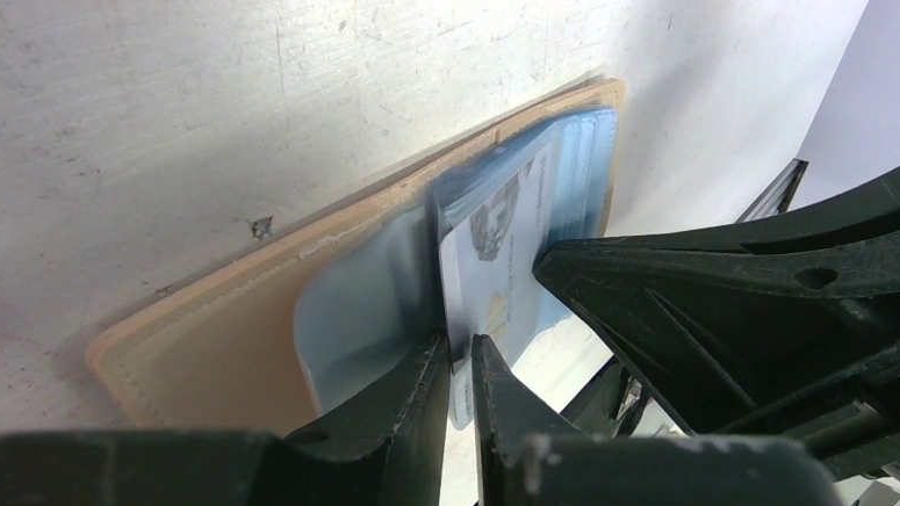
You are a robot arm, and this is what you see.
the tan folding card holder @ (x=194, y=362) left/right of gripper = left
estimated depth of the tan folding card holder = 0.100 meters
